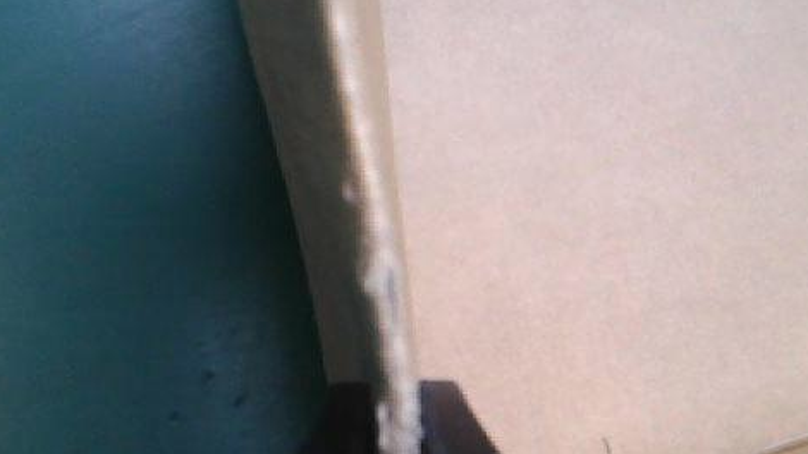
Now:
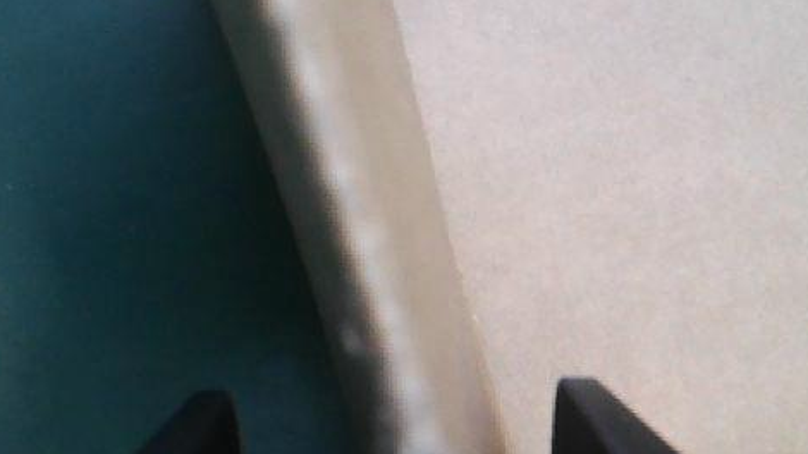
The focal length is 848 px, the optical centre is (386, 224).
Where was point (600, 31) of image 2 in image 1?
[551, 71]
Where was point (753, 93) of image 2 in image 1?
[674, 134]
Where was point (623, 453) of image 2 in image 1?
on the gripper
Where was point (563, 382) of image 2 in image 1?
on the gripper
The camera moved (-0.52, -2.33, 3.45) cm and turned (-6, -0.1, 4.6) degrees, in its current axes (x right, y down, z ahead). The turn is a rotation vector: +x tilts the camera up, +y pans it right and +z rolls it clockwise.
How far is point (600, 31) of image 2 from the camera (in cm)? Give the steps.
Match in image 1: (551, 71)
Lens distortion: small
Corrected for the turn = (551, 71) rotated by (6, 0.1, -4.6) degrees = (540, -36)
Parallax in y = -36 - 31 = -67 px
Pixels from centre = -36 - 224 = -260 px
Depth = (focal length × move down - pixels from centre × move ahead) / parallax = (848 × (-2.33) - (-260) × 3.45) / (-67) = (-1975.84 - (-897)) / (-67) = -1078.84 / (-67) = 16.1 cm
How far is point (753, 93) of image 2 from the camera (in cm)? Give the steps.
Match in image 1: (674, 134)
Lens distortion: small
Corrected for the turn = (674, 134) rotated by (6, 0.1, -4.6) degrees = (669, 19)
Parallax in x = 669 - 753 = -84 px
Pixels from centre = 669 - 386 = 283 px
Depth = (focal length × move right - pixels from centre × move ahead) / parallax = (848 × (-0.52) - 283 × 3.45) / (-84) = (-440.96 - 976.35) / (-84) = -1417.31 / (-84) = 16.9 cm
